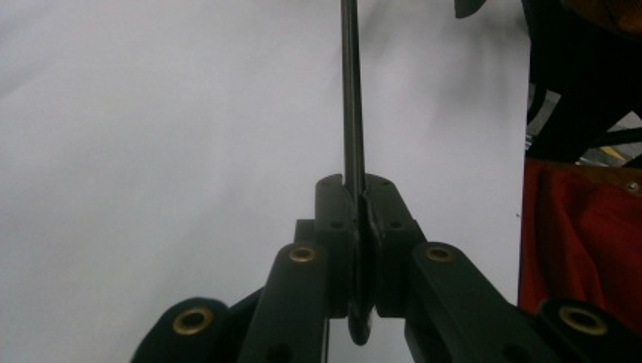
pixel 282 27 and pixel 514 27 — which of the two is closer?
pixel 282 27

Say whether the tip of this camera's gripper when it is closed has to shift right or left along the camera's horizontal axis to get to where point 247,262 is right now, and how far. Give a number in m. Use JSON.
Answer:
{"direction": "left", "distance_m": 0.045}

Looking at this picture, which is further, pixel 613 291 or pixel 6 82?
pixel 613 291

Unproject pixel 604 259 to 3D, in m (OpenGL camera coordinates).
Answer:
(0.199, -0.055, -0.229)

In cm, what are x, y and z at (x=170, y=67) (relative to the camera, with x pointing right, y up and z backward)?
(-10.2, 7.7, -22.0)

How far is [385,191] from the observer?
9.9 centimetres

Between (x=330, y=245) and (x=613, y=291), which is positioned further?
(x=613, y=291)

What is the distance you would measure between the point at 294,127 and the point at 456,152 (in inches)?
4.36

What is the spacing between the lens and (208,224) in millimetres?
162

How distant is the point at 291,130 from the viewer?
0.21 metres

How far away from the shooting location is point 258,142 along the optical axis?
19.7 centimetres

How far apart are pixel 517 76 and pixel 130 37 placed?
0.32 metres

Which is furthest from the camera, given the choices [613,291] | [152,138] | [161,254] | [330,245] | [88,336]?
[613,291]

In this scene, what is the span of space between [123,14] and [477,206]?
28.3cm

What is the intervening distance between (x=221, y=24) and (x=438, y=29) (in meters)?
0.20

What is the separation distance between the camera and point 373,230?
0.08m

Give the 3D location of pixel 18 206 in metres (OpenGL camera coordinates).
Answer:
(-0.139, -0.011, -0.150)

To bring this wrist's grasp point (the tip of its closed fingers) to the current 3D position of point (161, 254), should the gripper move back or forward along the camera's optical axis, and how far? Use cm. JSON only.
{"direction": "forward", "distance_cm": 3.6}

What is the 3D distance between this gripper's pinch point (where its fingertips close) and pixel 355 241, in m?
0.03

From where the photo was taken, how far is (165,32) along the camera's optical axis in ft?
0.79

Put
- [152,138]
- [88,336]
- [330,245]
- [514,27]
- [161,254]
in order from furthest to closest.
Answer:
[514,27], [152,138], [161,254], [88,336], [330,245]

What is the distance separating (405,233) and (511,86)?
10.54 inches

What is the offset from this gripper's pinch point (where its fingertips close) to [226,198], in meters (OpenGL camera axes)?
(-0.059, -0.002, -0.058)

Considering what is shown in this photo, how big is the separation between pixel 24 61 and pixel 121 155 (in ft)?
0.32

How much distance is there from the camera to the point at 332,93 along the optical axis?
0.772 ft

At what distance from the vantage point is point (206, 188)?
0.569 feet

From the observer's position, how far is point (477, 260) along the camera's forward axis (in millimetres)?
177
